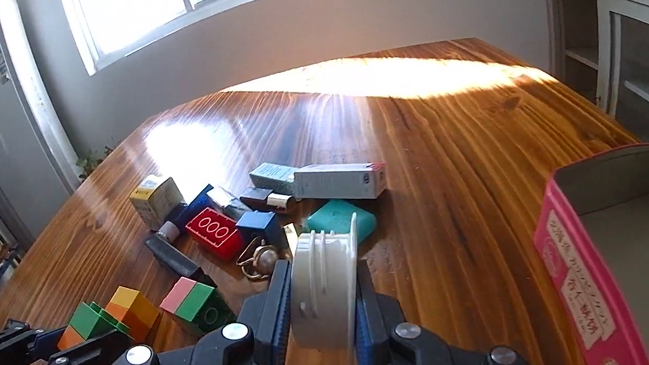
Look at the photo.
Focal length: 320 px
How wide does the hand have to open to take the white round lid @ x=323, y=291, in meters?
Looks like 0.021 meters.

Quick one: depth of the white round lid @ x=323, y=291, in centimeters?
Depth: 9.9 centimeters.

